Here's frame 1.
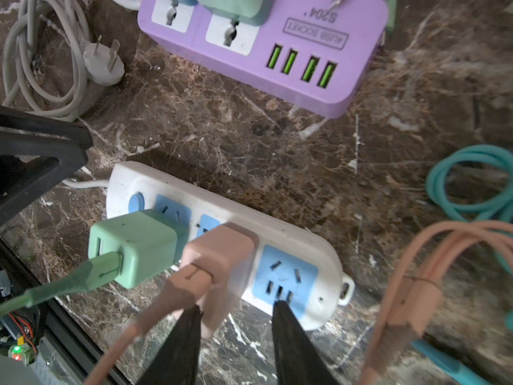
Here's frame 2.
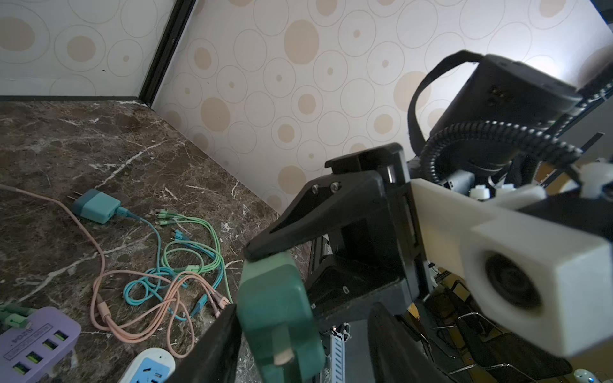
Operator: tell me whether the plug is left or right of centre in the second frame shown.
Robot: Left
